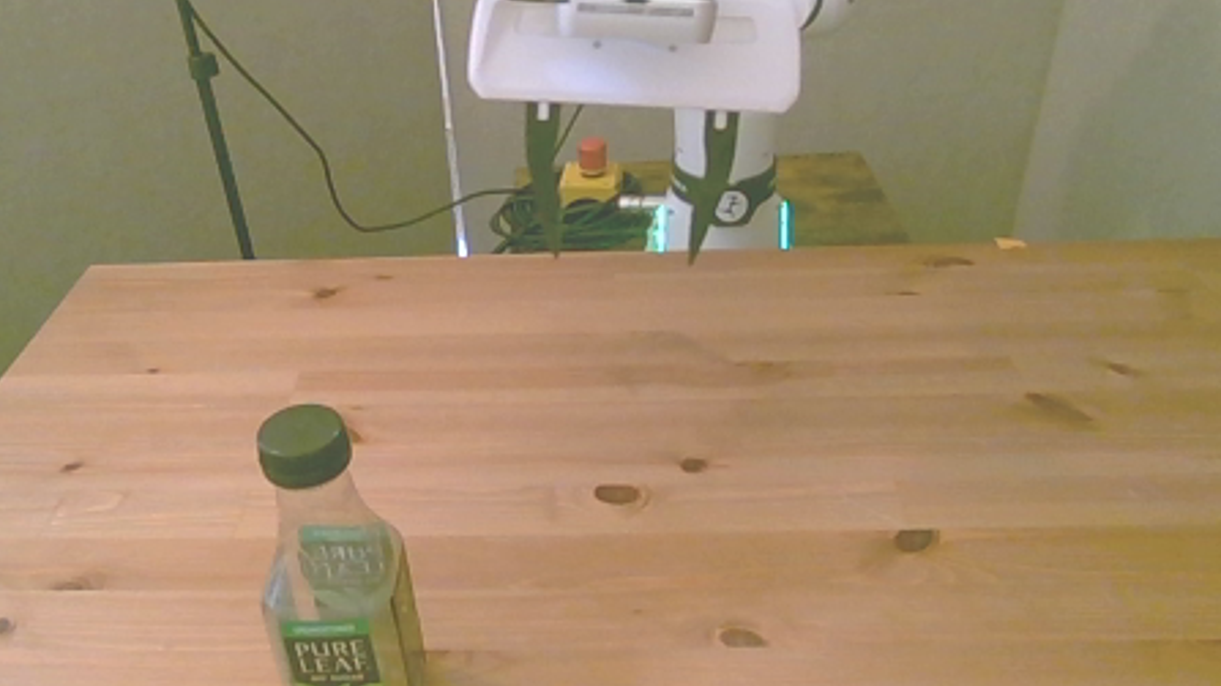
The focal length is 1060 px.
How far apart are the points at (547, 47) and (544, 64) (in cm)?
1.0
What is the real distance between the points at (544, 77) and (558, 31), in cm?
2.8
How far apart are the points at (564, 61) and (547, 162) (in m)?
0.064
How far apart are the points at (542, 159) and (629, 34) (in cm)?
9.3
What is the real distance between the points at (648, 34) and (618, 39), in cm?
1.8
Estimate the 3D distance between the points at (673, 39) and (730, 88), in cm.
4.5
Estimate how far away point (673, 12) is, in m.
0.620
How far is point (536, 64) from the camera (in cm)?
63.4
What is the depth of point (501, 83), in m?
0.640
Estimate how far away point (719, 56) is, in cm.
62.4
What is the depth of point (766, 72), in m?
0.625
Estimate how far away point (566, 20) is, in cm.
62.7
